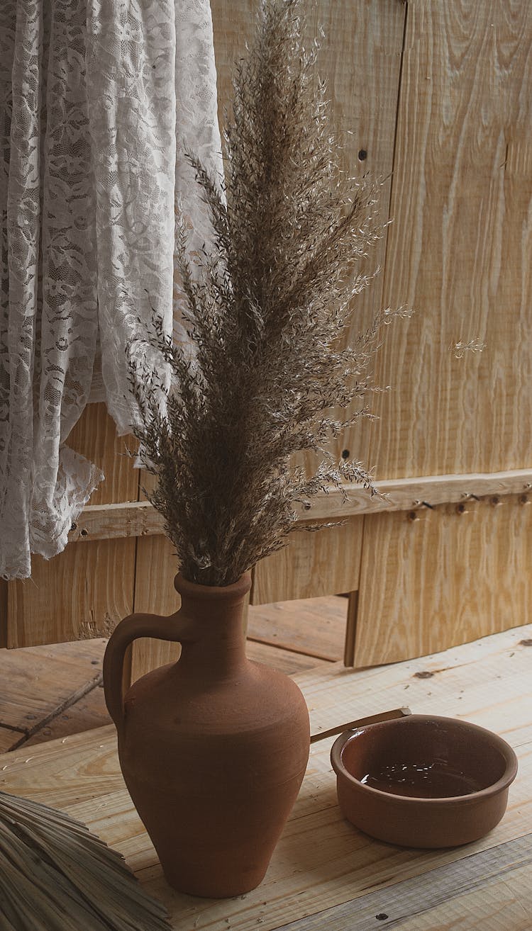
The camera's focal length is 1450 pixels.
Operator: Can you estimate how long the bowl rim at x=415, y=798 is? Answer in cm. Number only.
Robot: 17
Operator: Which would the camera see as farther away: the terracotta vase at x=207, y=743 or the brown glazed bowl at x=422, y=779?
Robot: brown glazed bowl
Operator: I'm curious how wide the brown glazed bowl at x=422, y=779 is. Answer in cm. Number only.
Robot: 16
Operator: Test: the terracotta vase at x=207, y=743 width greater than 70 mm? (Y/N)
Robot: Y.
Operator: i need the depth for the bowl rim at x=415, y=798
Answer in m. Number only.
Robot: 1.30
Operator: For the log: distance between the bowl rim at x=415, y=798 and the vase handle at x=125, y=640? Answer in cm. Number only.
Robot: 32
